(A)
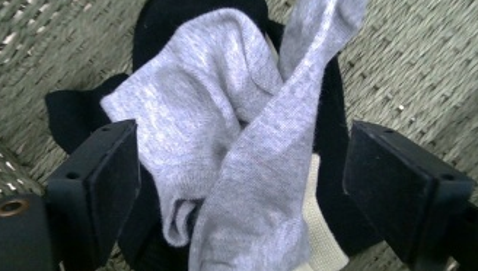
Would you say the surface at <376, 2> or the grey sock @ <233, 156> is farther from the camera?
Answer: Checking the surface at <376, 2> against the grey sock @ <233, 156>, the farther from the camera turns out to be the surface at <376, 2>.
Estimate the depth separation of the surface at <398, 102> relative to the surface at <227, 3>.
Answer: Along the optical axis, the surface at <398, 102> is offset behind the surface at <227, 3> by 3.3 cm.
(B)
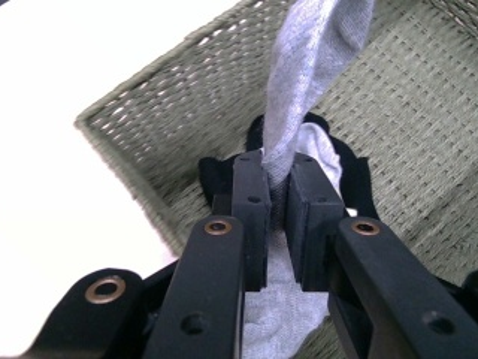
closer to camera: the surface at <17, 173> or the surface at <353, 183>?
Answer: Measured from the camera, the closer of the surface at <17, 173> and the surface at <353, 183> is the surface at <353, 183>.
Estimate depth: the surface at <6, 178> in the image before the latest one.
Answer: The surface at <6, 178> in the image before the latest one appears at a camera distance of 16.3 cm.
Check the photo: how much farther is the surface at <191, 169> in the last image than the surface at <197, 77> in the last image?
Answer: The surface at <191, 169> in the last image is more remote from the camera than the surface at <197, 77> in the last image by 5.6 cm.
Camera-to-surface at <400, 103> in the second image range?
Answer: From where the picture was taken, the surface at <400, 103> in the second image is about 33.4 cm away.
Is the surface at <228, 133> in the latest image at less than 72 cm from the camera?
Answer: Yes.
